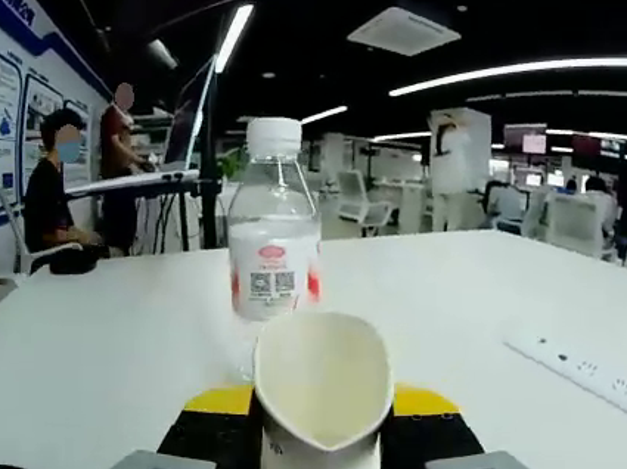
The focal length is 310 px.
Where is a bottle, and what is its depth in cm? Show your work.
Pixel: (275, 227)
Edge pixels: (230, 250), (317, 246)
Span in the image = √((317 − 230)² + (250 − 246)²) = 87 px
True span ≈ 4.9 cm
Distance from the camera = focal length × true span / span in the image = 310 × 4.9 / 87 = 17.5 cm
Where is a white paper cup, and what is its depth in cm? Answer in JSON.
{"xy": [323, 379], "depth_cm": 9.4}
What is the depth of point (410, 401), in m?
0.089
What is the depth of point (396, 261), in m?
0.518
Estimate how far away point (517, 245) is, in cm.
66.3
